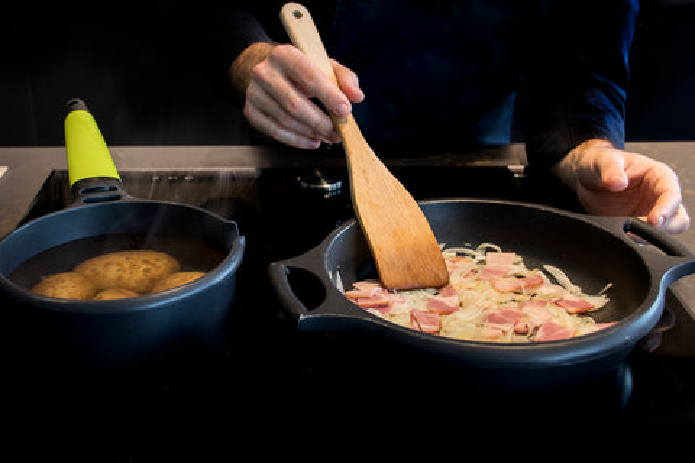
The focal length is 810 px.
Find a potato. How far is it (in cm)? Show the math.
Position in the image: (128, 269)
Edges: (76, 271), (180, 266)
Span in pixels = √((180 − 76)² + (271 − 266)²) = 104 px
Physical span ≈ 9.2 cm
Depth = focal length × physical span / span in pixels = 810 × 9.2 / 104 = 71.7 cm
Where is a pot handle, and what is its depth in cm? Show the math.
Position in the image: (89, 158)
Edges: (71, 100), (103, 201)
Span in pixels = √((103 − 71)² + (201 − 100)²) = 106 px
Physical span ≈ 10.2 cm
Depth = focal length × physical span / span in pixels = 810 × 10.2 / 106 = 77.9 cm
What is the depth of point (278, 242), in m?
0.92
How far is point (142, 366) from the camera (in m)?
0.61
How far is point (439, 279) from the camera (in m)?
0.81
